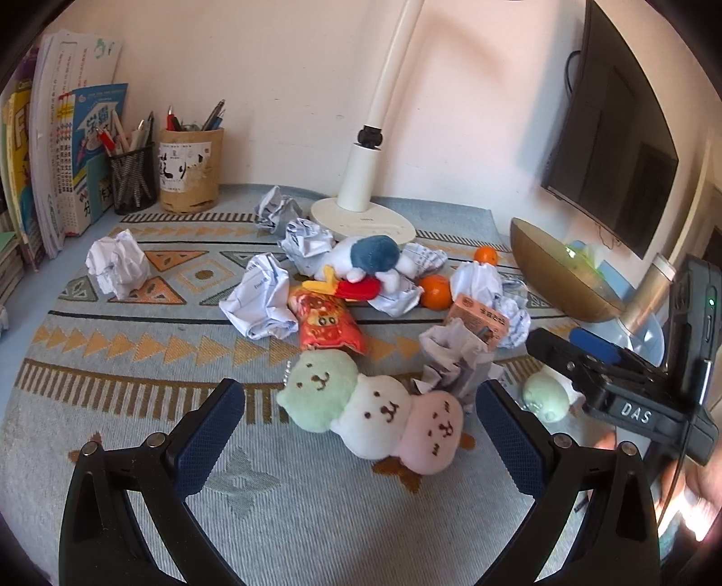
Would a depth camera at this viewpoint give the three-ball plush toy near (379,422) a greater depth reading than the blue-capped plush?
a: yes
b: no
b
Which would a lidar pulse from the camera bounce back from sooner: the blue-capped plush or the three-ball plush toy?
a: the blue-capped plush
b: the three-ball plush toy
b
